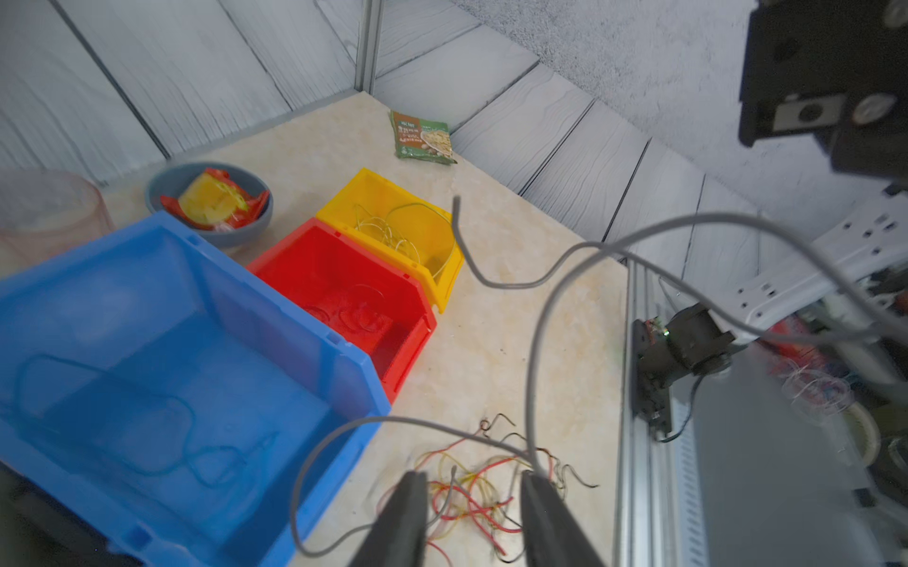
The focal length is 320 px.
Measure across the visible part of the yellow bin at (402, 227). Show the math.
Actual size ≈ 18.0 cm
Edges: (345, 186), (457, 272)
Size in the image = √((457 - 345)² + (272 - 186)²) = 141 px
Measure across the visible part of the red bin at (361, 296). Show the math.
Actual size ≈ 18.0 cm
Edges: (289, 235), (417, 355)
Size in the image = √((417 - 289)² + (355 - 235)²) = 175 px
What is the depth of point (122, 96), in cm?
35.1
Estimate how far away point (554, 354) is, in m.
0.492
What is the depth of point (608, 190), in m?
0.697
